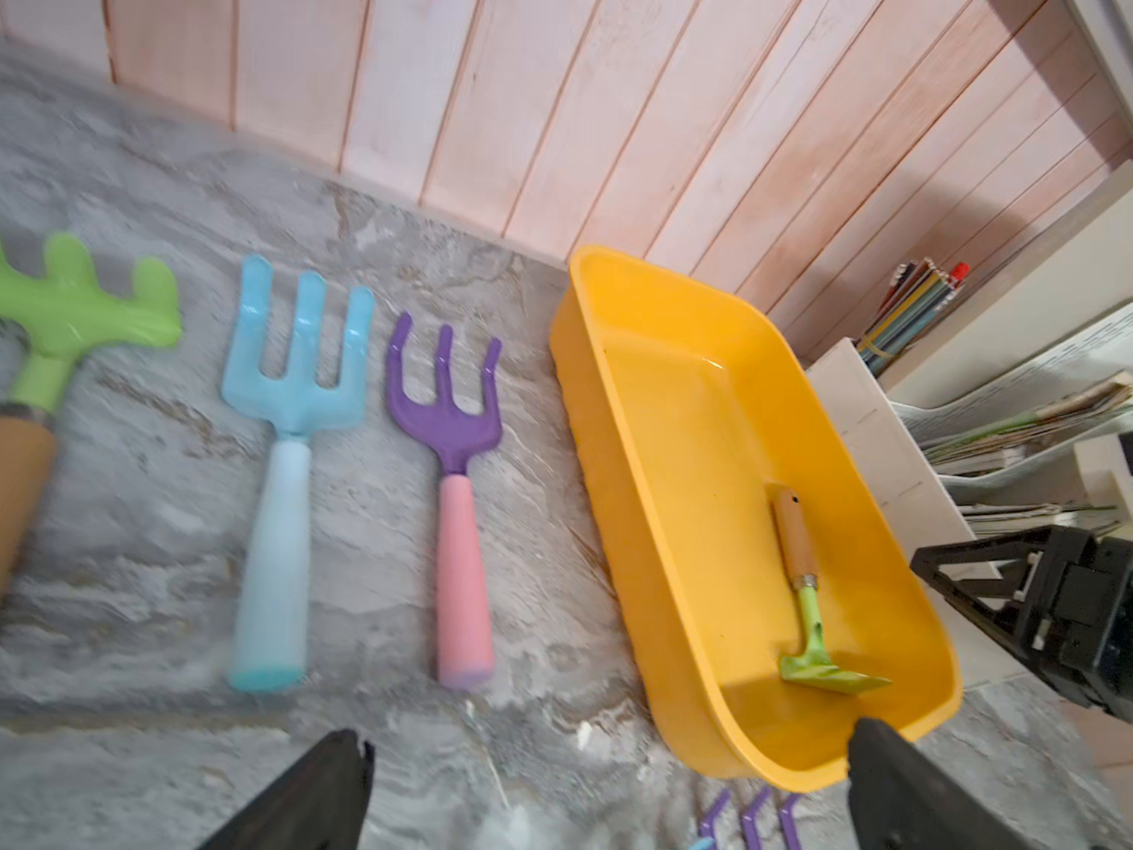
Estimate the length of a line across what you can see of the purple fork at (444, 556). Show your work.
Actual size ≈ 20.5 cm
Opposite edges: (443, 325), (446, 686)
Size in the image = √((446 − 443)² + (686 − 325)²) = 361 px
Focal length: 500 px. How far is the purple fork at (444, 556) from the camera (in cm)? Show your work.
Depth = focal length × actual size ÷ size in the image = 500 × 20.5 ÷ 361 = 28.4 cm
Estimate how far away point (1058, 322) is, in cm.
48.4
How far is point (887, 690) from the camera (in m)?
0.349
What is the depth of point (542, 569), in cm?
29.5
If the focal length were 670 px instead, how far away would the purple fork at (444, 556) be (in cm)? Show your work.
Depth = focal length × actual size ÷ size in the image = 670 × 20.5 ÷ 361 = 38.0 cm
